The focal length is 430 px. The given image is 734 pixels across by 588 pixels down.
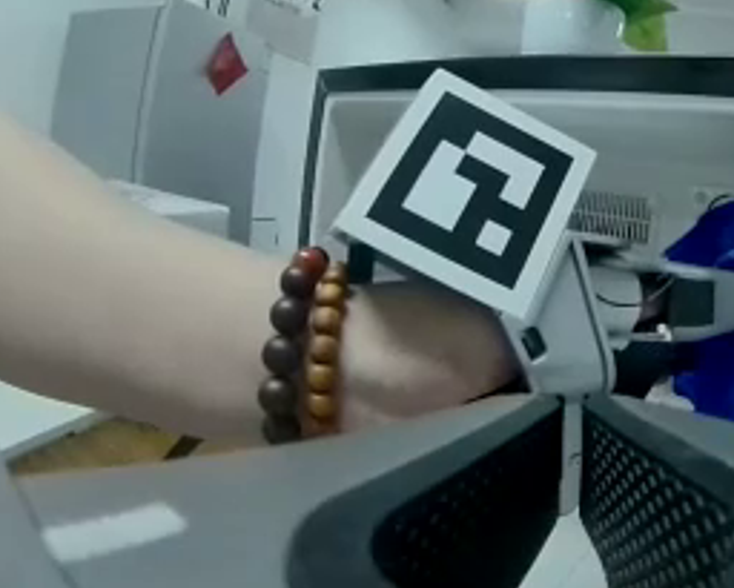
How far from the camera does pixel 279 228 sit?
2451 millimetres

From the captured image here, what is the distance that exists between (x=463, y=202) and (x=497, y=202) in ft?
0.036

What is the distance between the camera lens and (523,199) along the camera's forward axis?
131 mm

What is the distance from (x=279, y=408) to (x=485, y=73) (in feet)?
0.679

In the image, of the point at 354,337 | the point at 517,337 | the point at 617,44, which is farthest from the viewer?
the point at 617,44

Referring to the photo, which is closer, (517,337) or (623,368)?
(517,337)

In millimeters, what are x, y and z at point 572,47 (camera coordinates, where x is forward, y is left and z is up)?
(279, -148, 194)

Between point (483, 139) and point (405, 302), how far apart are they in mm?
61

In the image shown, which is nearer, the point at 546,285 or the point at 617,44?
the point at 546,285

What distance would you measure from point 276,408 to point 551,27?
1.064 feet

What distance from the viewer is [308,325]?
0.520 feet

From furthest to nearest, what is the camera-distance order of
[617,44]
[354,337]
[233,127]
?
[233,127]
[617,44]
[354,337]

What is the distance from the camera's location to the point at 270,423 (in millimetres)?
157

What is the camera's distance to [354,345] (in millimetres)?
154

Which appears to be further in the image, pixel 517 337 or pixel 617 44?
pixel 617 44

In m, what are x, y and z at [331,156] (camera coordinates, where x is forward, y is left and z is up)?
(0.392, 0.036, 0.118)

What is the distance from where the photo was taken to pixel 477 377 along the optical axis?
0.460ft

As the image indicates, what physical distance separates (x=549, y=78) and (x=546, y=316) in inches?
5.76

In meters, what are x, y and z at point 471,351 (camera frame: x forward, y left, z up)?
(0.139, -0.032, -0.019)

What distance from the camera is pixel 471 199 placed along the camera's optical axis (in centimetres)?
13.3

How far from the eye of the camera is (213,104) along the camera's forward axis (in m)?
1.437

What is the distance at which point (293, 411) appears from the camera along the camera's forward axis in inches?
6.11

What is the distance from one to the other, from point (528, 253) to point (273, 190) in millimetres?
2342
